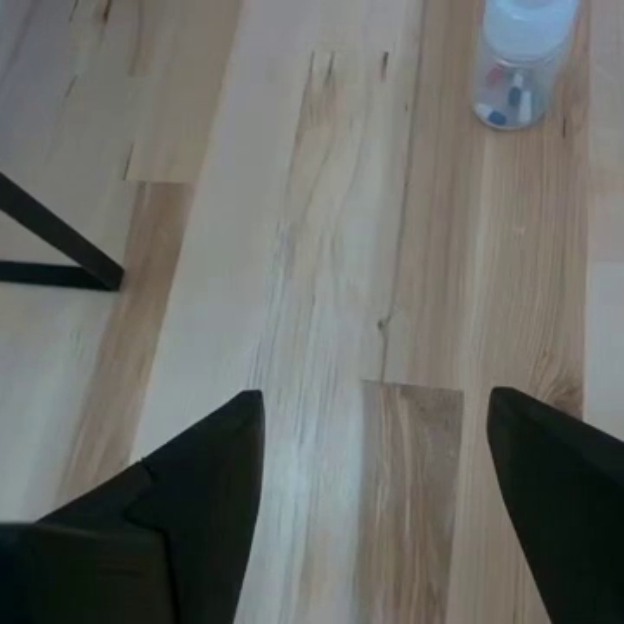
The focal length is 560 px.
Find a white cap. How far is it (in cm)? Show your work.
Position in the image: (529, 25)
Edges: (482, 30), (571, 30)
Size in the image = 571 - 482 = 89 px
Real size ~ 3.2 cm
Depth = focal length * real size / size in the image = 560 * 3.2 / 89 = 20.1 cm
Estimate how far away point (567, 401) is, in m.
0.214
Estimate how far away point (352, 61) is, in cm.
27.9
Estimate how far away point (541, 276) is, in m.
0.231
